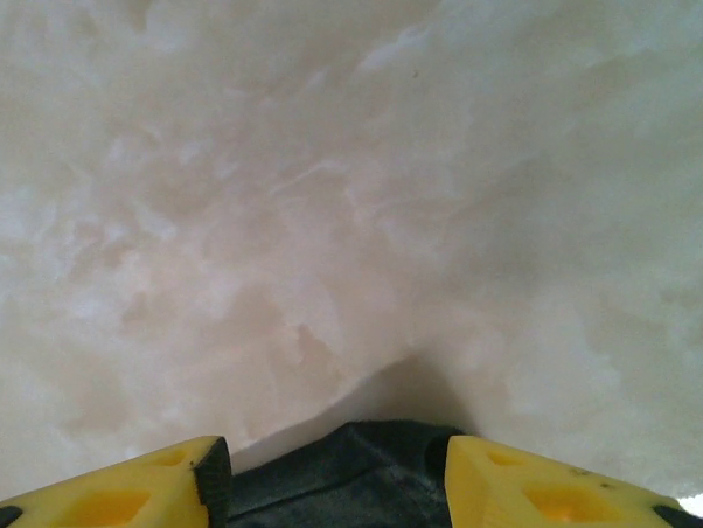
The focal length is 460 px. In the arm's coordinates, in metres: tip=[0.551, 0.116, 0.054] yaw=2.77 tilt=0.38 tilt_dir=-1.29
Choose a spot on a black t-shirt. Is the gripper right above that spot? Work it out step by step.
Black t-shirt: pixel (346, 497)
Going straight down, the gripper lands at: (369, 386)
Offset right in the picture ~ -0.005 m
Offset up in the picture ~ -0.033 m
Picture right, in the arm's axes = (cos(yaw), sin(yaw)) = (cos(2.77), sin(2.77)) = (-0.932, 0.363)
Picture up, in the arm's axes = (-sin(yaw), cos(yaw)) = (-0.363, -0.932)
Move = offset right * picture right + offset up * picture up = -0.005 * (-0.932, 0.363) + (-0.033) * (-0.363, -0.932) = (0.017, 0.029) m
New position = tip + move = (0.551, 0.116) + (0.017, 0.029) = (0.568, 0.145) m
Distance to move = sqrt(0.017**2 + 0.029**2) = 0.034 m
Lined up (within 0.02 m)? 0.034 >= 0.02, so no
